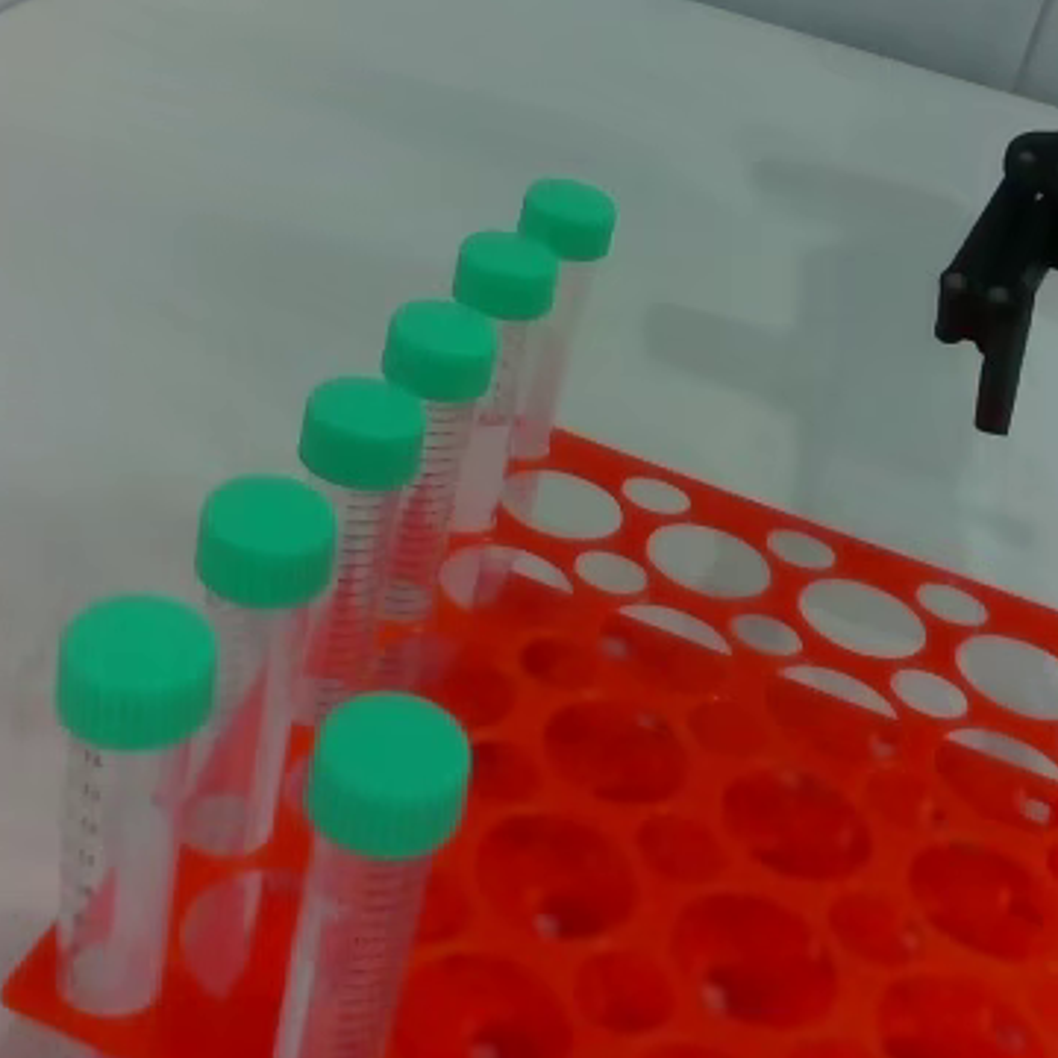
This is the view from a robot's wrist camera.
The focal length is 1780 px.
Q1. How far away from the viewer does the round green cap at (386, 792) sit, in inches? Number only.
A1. 9.1

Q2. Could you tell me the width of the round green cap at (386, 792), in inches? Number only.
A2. 0.8

